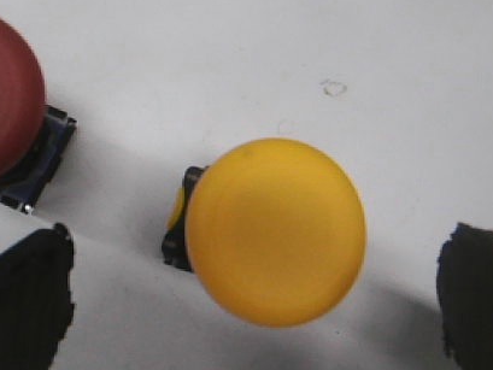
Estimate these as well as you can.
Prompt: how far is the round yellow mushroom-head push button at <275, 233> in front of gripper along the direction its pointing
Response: 0.011 meters.

